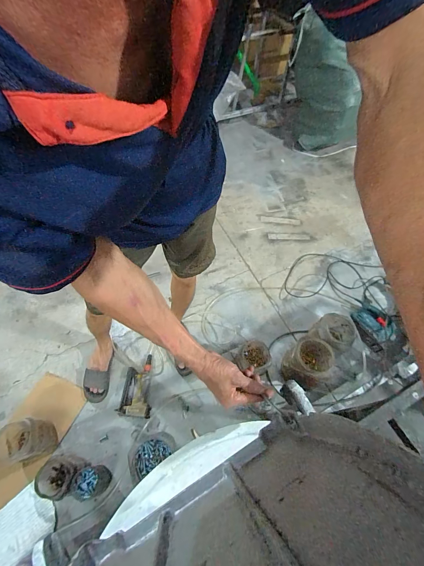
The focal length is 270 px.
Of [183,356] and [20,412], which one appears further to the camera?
[20,412]

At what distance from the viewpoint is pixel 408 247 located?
13.3 centimetres

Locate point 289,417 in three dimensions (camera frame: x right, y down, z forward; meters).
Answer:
(0.129, 0.224, 0.448)

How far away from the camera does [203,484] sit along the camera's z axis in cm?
43.9

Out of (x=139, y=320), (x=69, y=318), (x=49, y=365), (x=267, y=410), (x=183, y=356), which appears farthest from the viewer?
(x=69, y=318)

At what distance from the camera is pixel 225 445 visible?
1.808 feet

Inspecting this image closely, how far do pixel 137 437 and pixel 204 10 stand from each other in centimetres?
123.9

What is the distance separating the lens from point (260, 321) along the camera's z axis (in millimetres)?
1362

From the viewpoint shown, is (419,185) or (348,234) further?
(348,234)

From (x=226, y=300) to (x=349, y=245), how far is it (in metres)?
0.845

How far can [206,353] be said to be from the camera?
48.2cm

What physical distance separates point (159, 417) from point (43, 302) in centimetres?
82.3

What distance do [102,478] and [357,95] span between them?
2495 millimetres

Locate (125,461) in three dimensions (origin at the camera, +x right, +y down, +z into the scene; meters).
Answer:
(-0.339, 0.696, 1.048)

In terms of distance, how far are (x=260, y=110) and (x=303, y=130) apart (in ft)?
1.417

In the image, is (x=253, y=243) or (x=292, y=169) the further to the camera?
(x=292, y=169)

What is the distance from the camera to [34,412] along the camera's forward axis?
111.5cm

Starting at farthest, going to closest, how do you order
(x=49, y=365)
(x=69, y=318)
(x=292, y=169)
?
(x=292, y=169) → (x=69, y=318) → (x=49, y=365)

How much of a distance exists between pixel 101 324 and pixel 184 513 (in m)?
0.733

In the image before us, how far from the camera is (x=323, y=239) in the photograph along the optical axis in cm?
166.8

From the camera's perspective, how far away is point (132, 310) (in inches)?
15.54

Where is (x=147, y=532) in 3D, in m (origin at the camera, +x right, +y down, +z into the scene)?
(-0.095, 0.368, 0.397)

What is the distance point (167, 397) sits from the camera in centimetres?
116.7
